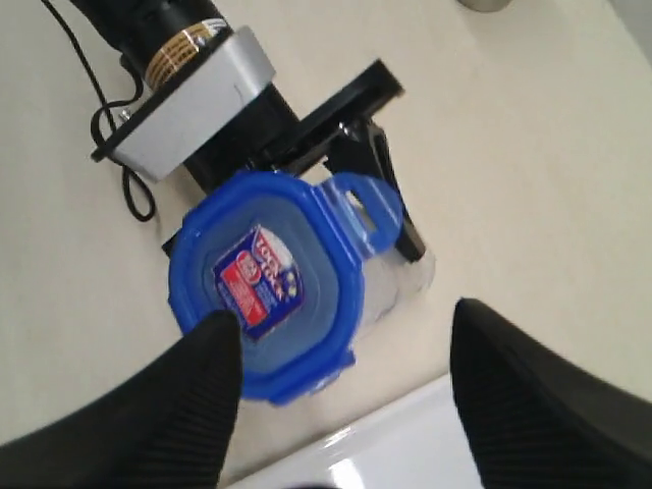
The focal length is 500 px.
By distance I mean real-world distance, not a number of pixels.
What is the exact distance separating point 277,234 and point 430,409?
0.222m

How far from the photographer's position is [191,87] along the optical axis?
185 millimetres

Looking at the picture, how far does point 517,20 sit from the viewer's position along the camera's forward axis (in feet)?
1.531

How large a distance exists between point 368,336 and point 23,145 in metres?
0.289

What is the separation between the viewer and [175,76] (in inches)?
7.36

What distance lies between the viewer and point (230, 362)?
0.342ft

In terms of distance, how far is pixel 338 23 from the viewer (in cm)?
44.3

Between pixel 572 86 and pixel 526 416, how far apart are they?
1.469 ft

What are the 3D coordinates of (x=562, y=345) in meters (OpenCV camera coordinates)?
(0.178, 0.091, 0.380)

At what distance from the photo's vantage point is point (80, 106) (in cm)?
39.1

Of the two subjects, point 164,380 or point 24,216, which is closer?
point 164,380

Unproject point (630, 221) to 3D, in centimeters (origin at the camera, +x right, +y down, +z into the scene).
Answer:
(25.2, -0.2, 41.8)

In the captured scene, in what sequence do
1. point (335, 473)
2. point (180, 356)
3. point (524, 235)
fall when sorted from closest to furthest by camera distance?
1. point (180, 356)
2. point (335, 473)
3. point (524, 235)

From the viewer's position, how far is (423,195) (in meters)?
0.401

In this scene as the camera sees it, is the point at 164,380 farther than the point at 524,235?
No

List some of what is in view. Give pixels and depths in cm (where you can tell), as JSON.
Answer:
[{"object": "lid", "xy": [265, 285], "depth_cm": 19.2}, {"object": "clear container", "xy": [402, 280]}]

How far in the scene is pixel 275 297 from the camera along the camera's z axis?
0.191 m

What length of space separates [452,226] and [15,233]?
319 mm
